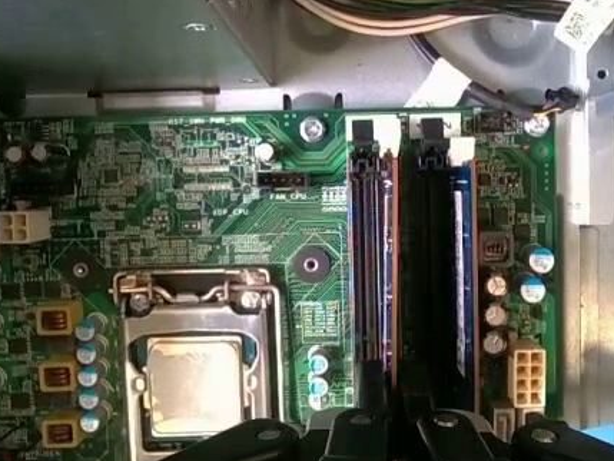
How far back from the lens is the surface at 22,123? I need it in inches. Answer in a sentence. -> From the viewpoint of this photo, the surface at 22,123 is 7.4 in away.
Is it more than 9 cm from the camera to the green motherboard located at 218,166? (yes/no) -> Yes.
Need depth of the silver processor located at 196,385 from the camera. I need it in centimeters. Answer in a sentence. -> From the lens, the silver processor located at 196,385 is about 18.6 cm away.
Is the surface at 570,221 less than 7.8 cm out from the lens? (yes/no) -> No.
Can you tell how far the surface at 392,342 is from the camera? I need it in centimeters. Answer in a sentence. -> The z-distance from the camera to the surface at 392,342 is 16.5 cm.
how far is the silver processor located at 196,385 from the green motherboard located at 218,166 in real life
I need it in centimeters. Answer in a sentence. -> Between the green motherboard located at 218,166 and the silver processor located at 196,385, the distance is 7.1 cm.
